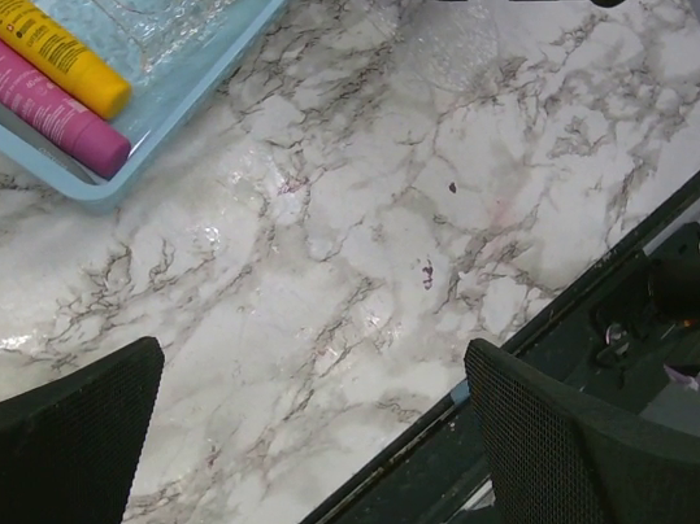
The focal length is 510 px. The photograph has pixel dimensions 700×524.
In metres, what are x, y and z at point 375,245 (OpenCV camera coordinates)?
(0.021, -0.013, 0.409)

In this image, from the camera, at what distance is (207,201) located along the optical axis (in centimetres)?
35.9

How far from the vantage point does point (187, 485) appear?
12.74 inches

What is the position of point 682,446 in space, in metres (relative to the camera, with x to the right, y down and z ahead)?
(0.047, 0.026, 0.071)

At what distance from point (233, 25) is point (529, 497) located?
0.384 meters

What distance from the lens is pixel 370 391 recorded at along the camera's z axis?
38.8 cm

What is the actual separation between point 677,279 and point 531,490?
48.6cm

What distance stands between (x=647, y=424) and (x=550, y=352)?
409 millimetres

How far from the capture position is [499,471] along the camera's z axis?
118 millimetres

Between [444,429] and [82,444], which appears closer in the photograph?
[82,444]

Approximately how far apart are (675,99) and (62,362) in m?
0.678

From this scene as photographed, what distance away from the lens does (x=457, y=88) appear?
0.469 m

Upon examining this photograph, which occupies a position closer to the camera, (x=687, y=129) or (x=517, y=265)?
(x=517, y=265)

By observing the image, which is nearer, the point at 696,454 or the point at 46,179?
the point at 696,454

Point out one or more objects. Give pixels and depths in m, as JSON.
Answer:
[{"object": "yellow tube", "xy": [30, 36], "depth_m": 0.301}]

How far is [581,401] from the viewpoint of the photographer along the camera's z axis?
0.096 m

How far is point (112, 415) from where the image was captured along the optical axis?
114 mm

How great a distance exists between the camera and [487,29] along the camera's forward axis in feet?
1.629
